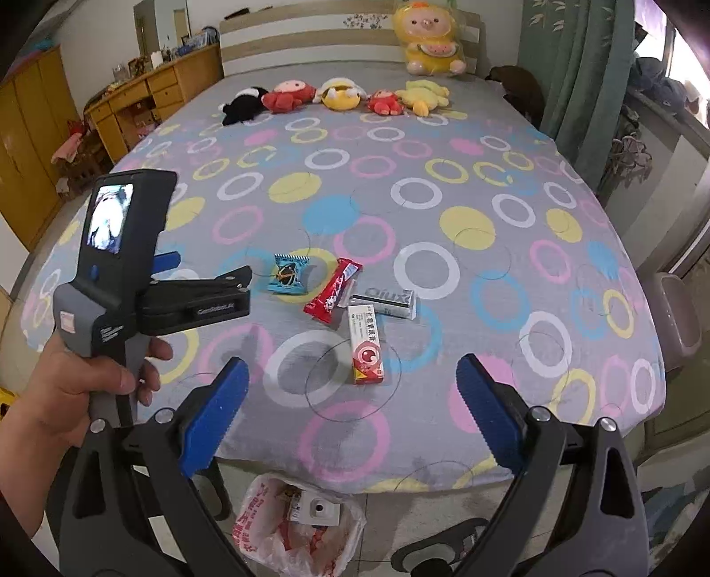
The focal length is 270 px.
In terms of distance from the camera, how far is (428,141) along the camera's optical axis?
66.1 cm

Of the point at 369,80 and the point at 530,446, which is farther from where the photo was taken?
the point at 369,80

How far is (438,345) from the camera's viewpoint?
34.1 centimetres

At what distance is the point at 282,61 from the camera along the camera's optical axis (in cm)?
135.4

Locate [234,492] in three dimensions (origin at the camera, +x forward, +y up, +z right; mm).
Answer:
(552, -587, -343)

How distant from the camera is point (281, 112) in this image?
0.82m

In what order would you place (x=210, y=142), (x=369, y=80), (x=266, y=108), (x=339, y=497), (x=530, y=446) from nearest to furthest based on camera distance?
(x=530, y=446), (x=339, y=497), (x=210, y=142), (x=266, y=108), (x=369, y=80)

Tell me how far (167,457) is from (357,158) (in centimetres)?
65.2

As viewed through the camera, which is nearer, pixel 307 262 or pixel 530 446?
pixel 530 446

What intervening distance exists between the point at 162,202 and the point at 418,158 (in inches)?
23.71

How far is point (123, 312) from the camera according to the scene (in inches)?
4.50

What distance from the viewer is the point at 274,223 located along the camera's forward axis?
47.5 cm

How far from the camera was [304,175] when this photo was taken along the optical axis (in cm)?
56.3

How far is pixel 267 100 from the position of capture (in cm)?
78.0

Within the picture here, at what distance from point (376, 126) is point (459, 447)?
0.80 meters

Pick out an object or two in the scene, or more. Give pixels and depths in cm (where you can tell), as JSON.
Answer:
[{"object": "trash bag", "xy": [266, 523]}, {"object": "white-and-red box", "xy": [365, 344], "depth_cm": 31.8}, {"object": "grey bin", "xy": [679, 310]}, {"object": "wooden dresser", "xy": [150, 97]}, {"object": "blue snack packet", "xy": [289, 274], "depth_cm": 38.0}, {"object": "green curtain", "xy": [572, 66]}]

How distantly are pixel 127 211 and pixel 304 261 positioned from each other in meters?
0.30

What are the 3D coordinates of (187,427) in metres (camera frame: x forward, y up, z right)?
(0.067, -0.046, -0.054)
